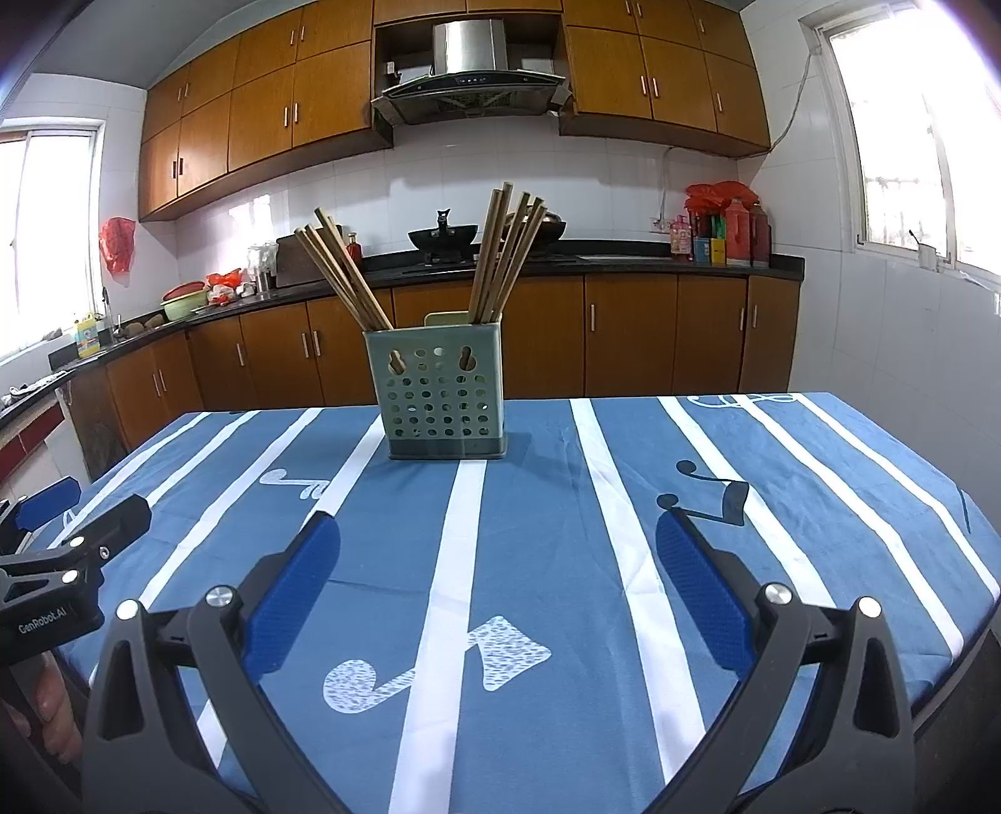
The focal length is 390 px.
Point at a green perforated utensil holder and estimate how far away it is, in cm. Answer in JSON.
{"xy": [443, 408], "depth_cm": 37.7}
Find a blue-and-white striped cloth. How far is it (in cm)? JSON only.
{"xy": [498, 648], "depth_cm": 19.3}
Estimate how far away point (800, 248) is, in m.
1.33
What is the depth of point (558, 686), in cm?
16.7
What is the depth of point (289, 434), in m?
0.46
